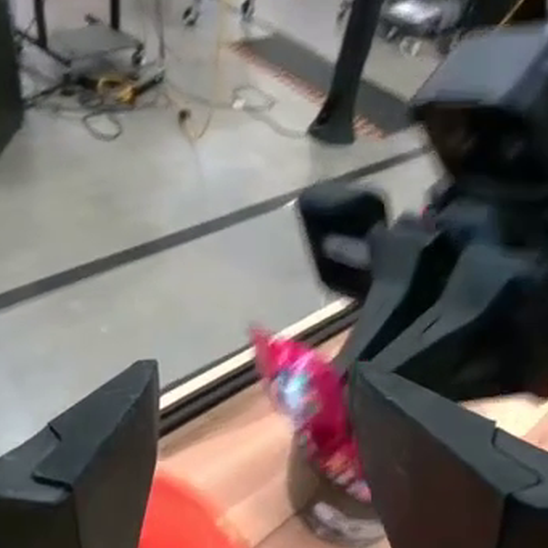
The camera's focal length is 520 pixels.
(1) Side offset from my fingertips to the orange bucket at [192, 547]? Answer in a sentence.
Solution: Compared with the fingertips, the orange bucket at [192, 547] sits off to the side by 2.3 cm left.
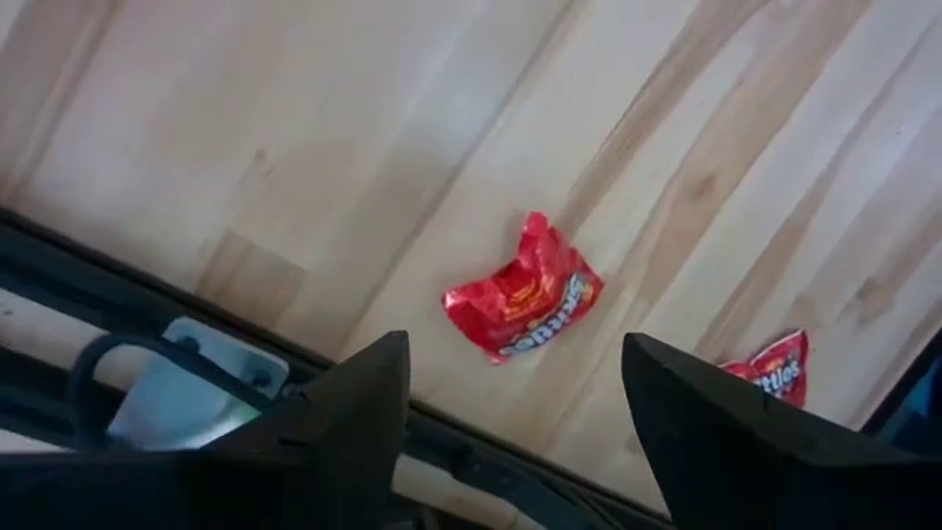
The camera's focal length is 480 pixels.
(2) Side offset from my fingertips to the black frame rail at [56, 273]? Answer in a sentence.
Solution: Compared with the fingertips, the black frame rail at [56, 273] sits off to the side by 16.8 cm left.
